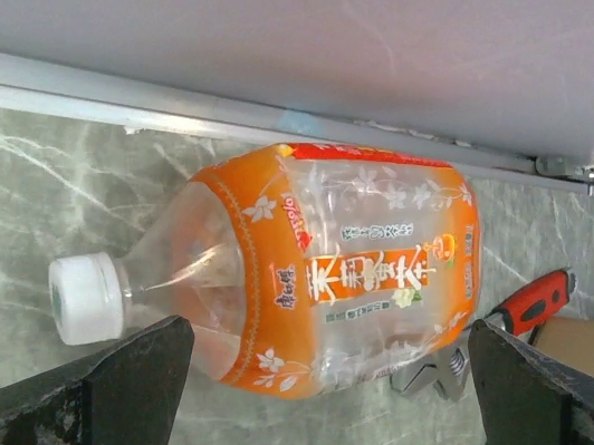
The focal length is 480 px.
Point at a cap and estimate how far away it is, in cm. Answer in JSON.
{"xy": [84, 279], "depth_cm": 15.4}
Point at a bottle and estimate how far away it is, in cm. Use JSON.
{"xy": [308, 250], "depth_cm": 18.1}
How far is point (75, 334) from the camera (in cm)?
15.1
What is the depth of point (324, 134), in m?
0.304
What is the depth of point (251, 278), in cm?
17.2
